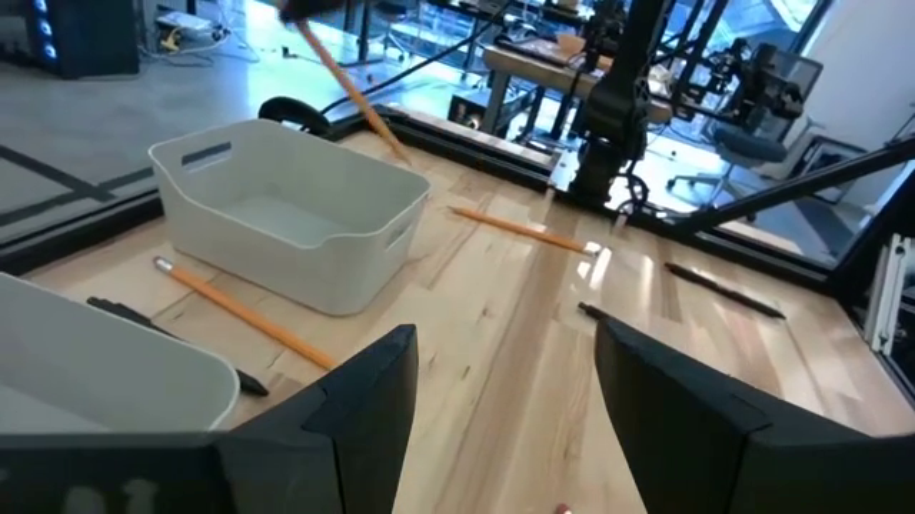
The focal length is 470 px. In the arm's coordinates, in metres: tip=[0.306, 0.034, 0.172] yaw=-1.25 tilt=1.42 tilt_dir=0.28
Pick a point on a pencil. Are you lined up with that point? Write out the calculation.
Pencil: pixel (179, 273)
Where the gripper would land if lowered vertically: below the picture
Gap right in the picture ≈ -0.192 m
Gap up in the picture ≈ 0.218 m
Picture right, in the arm's axes = (cos(yaw), sin(yaw)) = (cos(-1.25), sin(-1.25)) = (0.315, -0.949)
Picture up, in the arm's axes = (-sin(yaw), cos(yaw)) = (0.949, 0.315)
Move = gap right · picture right + gap up · picture up = -0.192 · (0.315, -0.949) + 0.218 · (0.949, 0.315) = (0.146, 0.251) m
Target = tip + move = (0.306, 0.034) + (0.146, 0.251) = (0.452, 0.285) m
Length of the move = √(0.146² + 0.251²) = 0.290 m
Lined up (within 0.02 m)? 0.290 ≥ 0.02, so no
